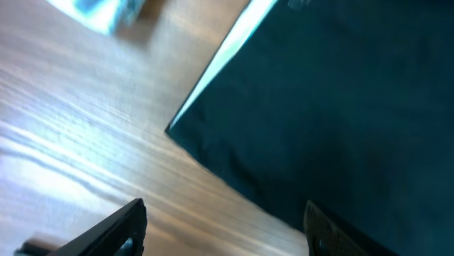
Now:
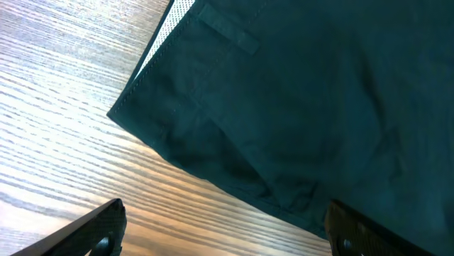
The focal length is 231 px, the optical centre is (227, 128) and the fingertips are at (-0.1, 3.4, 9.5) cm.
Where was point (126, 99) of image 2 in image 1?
[176, 122]
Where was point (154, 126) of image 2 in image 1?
[191, 138]
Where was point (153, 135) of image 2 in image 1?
[189, 145]
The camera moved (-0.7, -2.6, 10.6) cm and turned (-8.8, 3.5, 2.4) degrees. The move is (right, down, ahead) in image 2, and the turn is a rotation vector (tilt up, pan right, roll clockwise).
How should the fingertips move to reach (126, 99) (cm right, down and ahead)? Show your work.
Match in image 1: (176, 122)
Lens distortion: small
Corrected for the turn = (176, 122) rotated by (8.8, -3.5, -2.4) degrees = (159, 88)
Parallax in x = 159 - 126 = 33 px
Pixels from centre = 159 - 227 = -68 px
Depth = (focal length * move right - pixels from centre * move ahead) / parallax = (231 * (-0.7) - (-68) * 10.6) / 33 = (-161.7 - (-720.8)) / 33 = 559.1 / 33 = 16.9 cm
Right of the camera = (x - centre x) * depth / focal length = (126 - 227) * 16.9 / 231 = -7.4 cm
Down from the camera = (y - centre y) * depth / focal length = (99 - 128) * 16.9 / 231 = -2.1 cm
From the fingertips = (right, down, depth) - fingertips = (-7.4, -2.1, 16.9) - (-0.1, 3.4, 9.5) = (-7.3, -5.5, 7.4) cm
Is that point where the fingertips would close? no
